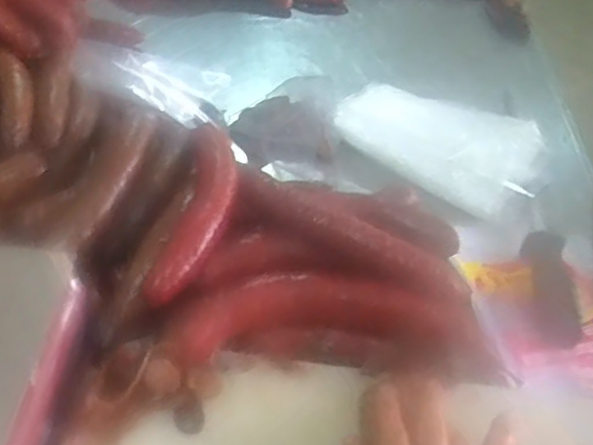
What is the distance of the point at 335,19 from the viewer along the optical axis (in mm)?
1023

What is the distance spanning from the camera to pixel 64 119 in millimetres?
635

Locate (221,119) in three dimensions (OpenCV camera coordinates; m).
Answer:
(-0.094, -0.128, 0.794)

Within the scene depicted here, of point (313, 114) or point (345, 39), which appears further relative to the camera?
point (345, 39)

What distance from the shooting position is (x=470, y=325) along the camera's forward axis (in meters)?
0.56

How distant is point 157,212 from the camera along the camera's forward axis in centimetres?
57.1

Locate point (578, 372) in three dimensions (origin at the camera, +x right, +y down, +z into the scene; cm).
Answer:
(23.1, 12.4, 58.0)

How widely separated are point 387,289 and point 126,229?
0.23 m

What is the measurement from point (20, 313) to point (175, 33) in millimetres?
626

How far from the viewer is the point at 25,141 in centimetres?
59.5

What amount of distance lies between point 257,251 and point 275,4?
598mm

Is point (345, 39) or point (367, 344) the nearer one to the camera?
point (367, 344)

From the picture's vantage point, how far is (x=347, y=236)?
0.54 metres

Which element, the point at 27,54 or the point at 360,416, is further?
the point at 27,54

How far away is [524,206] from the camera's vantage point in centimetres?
73.6

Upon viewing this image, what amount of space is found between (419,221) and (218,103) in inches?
13.21

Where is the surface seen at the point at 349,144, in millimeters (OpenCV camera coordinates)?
(59, -91, 767)

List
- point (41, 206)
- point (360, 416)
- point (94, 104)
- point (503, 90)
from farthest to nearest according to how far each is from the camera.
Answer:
point (503, 90) > point (94, 104) > point (41, 206) > point (360, 416)

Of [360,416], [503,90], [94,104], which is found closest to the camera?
[360,416]

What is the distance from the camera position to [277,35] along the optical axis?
97.6 cm

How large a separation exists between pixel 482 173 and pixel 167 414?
0.46 meters

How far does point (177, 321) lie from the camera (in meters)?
0.49

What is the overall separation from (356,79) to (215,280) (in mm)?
486
